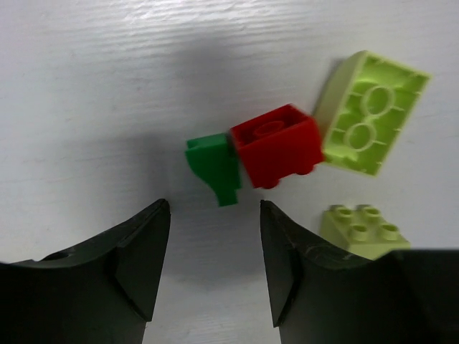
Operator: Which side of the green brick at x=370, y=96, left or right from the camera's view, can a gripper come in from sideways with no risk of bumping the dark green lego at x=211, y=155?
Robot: right
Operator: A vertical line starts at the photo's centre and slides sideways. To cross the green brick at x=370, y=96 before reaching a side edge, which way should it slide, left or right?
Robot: right
